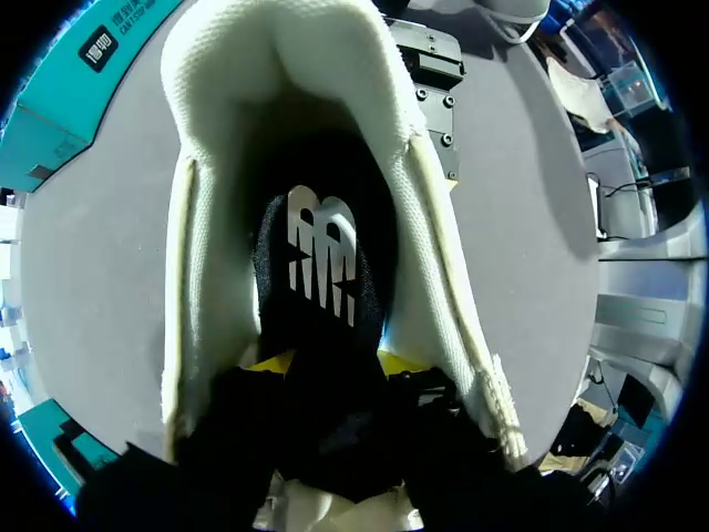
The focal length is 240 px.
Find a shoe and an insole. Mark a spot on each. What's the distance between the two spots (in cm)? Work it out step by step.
Shoe: at (314, 238), depth: about 10.5 cm
Insole: at (326, 218), depth: about 10.4 cm
Gap across the image: about 1.0 cm
Depth gap = 10.5 - 10.4 = 0.1 cm
Total distance = sqrt(gap across the image^2 + depth gap^2) = sqrt(1.0^2 + 0.1^2) = 1.0 cm
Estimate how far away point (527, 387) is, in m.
0.15
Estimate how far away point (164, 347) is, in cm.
12.5
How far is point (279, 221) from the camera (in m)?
0.11
